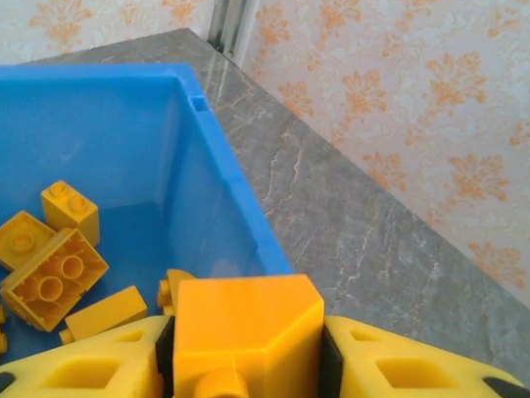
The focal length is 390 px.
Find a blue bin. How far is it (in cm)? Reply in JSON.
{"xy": [131, 134], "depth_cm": 23.4}
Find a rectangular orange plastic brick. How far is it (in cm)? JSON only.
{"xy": [40, 291], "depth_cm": 20.1}
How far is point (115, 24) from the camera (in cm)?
40.2
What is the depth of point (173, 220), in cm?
26.3
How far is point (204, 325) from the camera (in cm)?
7.3
